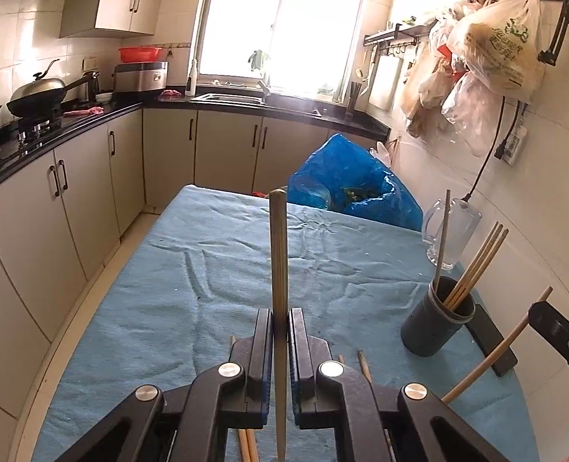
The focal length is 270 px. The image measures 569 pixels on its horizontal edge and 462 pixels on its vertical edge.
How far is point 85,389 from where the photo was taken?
0.197 metres

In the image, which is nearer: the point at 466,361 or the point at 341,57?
the point at 466,361

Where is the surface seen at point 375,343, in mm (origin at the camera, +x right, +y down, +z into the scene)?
(131, 159, 346)

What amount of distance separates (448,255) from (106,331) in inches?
25.96

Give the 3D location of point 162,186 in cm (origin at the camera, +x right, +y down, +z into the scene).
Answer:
(-79.6, -29.6, 161.6)

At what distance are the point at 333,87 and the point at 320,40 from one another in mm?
393

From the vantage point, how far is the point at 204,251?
0.437 metres

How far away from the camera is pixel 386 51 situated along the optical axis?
1.385m

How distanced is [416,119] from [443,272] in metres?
0.747

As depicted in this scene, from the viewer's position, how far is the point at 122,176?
1280 millimetres

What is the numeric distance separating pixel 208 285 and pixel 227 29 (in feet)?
6.714

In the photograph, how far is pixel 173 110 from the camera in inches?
52.68

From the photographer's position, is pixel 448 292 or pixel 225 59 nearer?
pixel 448 292

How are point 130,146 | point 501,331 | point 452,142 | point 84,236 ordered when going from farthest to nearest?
point 130,146 → point 84,236 → point 452,142 → point 501,331

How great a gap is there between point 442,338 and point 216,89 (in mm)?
1985

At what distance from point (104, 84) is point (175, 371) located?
6.668 feet

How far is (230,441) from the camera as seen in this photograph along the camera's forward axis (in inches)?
8.02

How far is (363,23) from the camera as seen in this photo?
146.5 cm

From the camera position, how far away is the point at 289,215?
1.935 feet

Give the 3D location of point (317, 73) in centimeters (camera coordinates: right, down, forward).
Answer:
(25.0, -119.1, 177.5)

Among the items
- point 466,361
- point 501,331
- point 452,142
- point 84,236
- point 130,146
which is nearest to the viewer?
point 466,361

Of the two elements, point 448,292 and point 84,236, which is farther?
point 84,236

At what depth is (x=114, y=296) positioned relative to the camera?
315 millimetres
